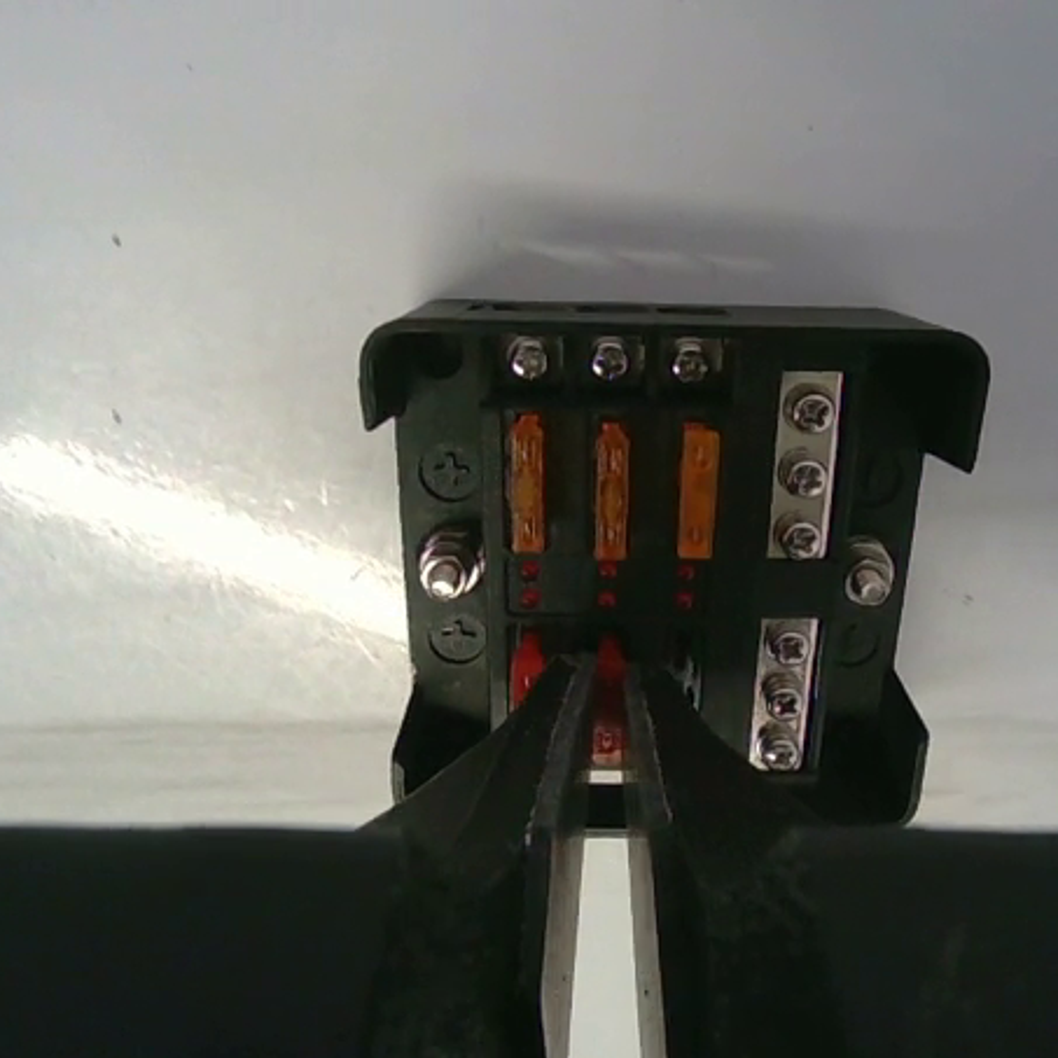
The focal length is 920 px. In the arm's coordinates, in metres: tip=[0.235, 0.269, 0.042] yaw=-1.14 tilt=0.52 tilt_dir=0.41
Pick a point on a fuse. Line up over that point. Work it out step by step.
Fuse: pixel (701, 442)
Going straight down, the gripper lands at: (588, 677)
Gap right in the image ≈ 0.017 m
Gap up in the image ≈ 0.040 m
Image right, in the arm's axes = (cos(yaw), sin(yaw)) = (cos(-1.14), sin(-1.14)) = (0.418, -0.909)
Image up, in the arm's axes = (-sin(yaw), cos(yaw)) = (0.909, 0.418)
Move = gap right × image right + gap up × image up = 0.017 × (0.418, -0.909) + 0.040 × (0.909, 0.418) = (0.043, 0.001) m
New position = tip + move = (0.235, 0.269) + (0.043, 0.001) = (0.278, 0.270) m
Length of the move = √(0.043² + 0.001²) = 0.043 m
Already lined up (within 0.02 m)? 0.043 ≥ 0.02, so no
